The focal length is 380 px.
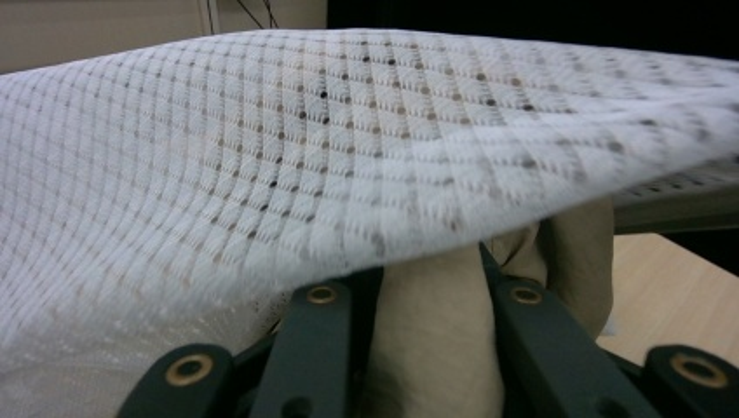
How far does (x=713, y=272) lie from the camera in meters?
0.357

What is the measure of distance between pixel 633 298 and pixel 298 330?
357 mm

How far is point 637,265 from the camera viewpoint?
355 mm

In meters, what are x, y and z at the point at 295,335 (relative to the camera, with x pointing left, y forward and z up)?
(0.012, 0.063, -0.021)

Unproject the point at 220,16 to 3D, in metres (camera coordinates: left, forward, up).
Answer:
(0.526, 1.325, 0.681)

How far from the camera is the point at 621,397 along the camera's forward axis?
0.154 ft

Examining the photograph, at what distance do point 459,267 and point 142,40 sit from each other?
1543mm

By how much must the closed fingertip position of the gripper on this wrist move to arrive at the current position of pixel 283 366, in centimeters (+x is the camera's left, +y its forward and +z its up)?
(2.2, -5.8, -1.6)

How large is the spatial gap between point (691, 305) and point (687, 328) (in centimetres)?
3.0

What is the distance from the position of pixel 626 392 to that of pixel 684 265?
41.6 centimetres

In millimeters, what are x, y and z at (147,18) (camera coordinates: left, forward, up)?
(731, 1234, 629)

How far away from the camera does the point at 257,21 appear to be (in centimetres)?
139.1

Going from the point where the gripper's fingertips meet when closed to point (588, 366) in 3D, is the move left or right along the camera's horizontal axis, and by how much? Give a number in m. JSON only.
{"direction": "right", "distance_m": 0.021}

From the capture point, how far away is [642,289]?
331 millimetres

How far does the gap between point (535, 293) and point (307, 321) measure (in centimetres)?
4.4

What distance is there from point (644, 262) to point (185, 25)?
4.828 ft

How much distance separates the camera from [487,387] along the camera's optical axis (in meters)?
0.064

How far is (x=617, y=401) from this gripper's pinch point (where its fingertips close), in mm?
72

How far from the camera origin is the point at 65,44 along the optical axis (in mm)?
1172

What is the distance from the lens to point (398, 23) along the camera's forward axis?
1.243 meters

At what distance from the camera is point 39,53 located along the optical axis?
115.5 cm
